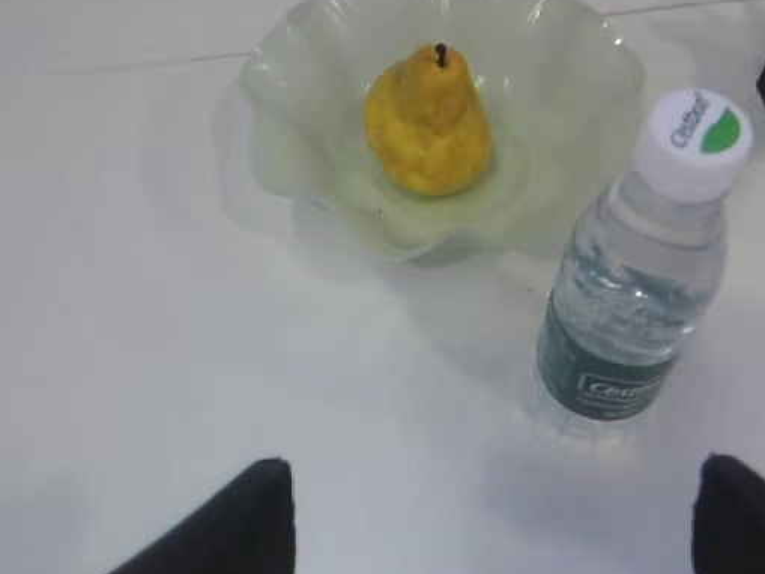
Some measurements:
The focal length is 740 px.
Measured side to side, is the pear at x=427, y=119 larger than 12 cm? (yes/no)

no

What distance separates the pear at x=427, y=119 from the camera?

About 37.4 cm.

